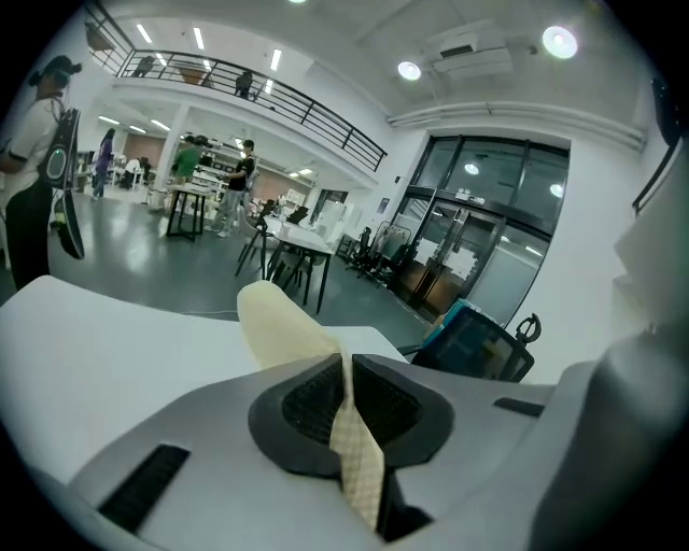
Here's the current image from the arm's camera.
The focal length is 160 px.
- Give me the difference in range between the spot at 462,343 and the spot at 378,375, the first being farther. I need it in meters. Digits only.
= 0.64
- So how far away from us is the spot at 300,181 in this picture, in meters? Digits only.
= 5.86
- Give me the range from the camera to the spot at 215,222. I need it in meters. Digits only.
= 2.67
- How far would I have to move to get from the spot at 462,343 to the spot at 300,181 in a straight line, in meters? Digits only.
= 6.99
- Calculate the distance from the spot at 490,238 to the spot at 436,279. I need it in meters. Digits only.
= 1.34
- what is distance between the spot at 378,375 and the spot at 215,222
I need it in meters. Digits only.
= 3.83
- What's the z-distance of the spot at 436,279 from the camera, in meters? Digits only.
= 3.19
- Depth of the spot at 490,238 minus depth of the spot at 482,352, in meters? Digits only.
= 1.78
